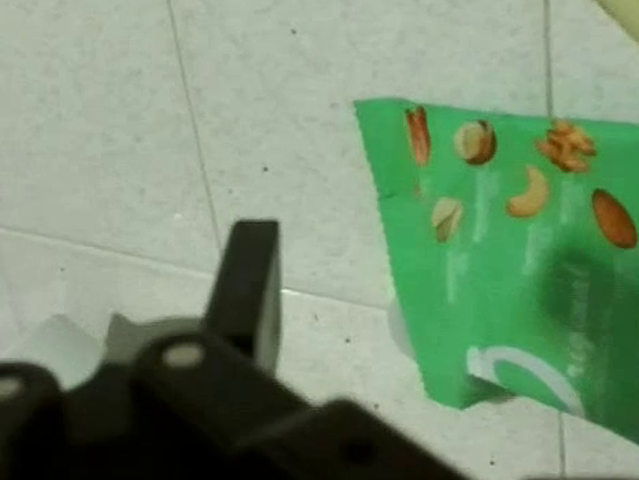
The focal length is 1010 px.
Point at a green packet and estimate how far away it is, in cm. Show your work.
Location: (576, 273)
Edge pixels: (544, 405), (567, 119)
Span in pixels = √((567 − 544)² + (405 − 119)²) = 287 px
Real span ≈ 6.9 cm
Distance = focal length × real span ÷ span in pixels = 1010 × 6.9 ÷ 287 = 24.3 cm
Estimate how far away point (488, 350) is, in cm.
24.0
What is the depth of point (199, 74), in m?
0.287
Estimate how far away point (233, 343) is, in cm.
12.4
